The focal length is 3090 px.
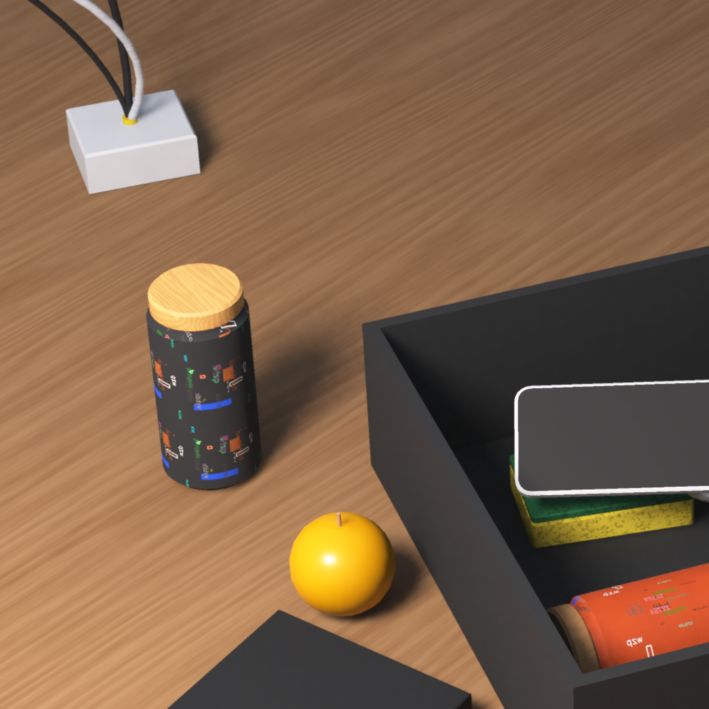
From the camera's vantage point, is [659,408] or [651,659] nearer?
[651,659]

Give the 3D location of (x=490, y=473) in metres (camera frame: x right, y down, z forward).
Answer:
(0.094, 0.083, 2.145)

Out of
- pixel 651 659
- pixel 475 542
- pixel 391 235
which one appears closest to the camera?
pixel 651 659

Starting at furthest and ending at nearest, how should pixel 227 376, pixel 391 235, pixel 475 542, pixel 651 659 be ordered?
1. pixel 391 235
2. pixel 227 376
3. pixel 475 542
4. pixel 651 659

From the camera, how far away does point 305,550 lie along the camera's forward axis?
78.88 inches

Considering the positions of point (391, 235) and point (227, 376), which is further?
point (391, 235)

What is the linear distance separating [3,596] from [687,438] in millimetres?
468

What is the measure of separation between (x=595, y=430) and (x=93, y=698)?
0.375 meters

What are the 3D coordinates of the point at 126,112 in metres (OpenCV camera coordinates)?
(-0.184, -0.195, 2.489)

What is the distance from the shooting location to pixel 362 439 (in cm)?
219.1

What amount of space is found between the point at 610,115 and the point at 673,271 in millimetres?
418

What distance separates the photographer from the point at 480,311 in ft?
6.925

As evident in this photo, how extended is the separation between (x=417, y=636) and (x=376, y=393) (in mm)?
182

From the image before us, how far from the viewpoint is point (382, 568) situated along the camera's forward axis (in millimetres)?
2004

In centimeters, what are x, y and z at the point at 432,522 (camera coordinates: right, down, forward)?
(5.1, 11.0, 202.8)

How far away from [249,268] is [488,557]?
53.9cm

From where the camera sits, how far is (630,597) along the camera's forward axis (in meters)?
1.902

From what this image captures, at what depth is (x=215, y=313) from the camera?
81.36 inches

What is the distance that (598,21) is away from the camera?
2668mm

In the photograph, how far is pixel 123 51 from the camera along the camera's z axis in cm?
245.9

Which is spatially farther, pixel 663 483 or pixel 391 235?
pixel 391 235

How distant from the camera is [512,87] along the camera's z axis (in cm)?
258.4

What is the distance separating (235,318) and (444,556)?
0.721ft
